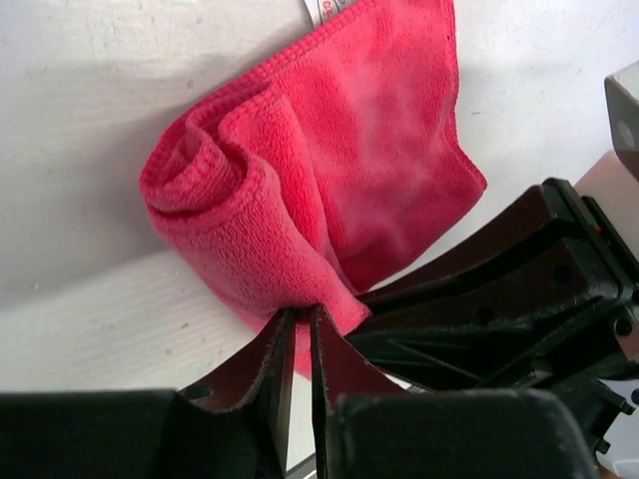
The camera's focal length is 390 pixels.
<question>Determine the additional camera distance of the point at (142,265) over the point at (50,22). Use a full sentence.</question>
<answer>From the camera, the point at (142,265) is more distant than the point at (50,22) by 2.0 in.</answer>
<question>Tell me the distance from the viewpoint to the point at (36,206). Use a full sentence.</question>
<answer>The range from the camera to the point at (36,206) is 5.2 in.</answer>
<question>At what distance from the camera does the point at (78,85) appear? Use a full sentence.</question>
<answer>From the lens, the point at (78,85) is about 4.9 in away.</answer>
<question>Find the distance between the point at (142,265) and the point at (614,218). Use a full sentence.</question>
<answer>The 3D distance between the point at (142,265) and the point at (614,218) comes to 7.6 in.</answer>
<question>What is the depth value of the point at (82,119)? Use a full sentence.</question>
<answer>The camera is separated from the point at (82,119) by 5.1 in.</answer>
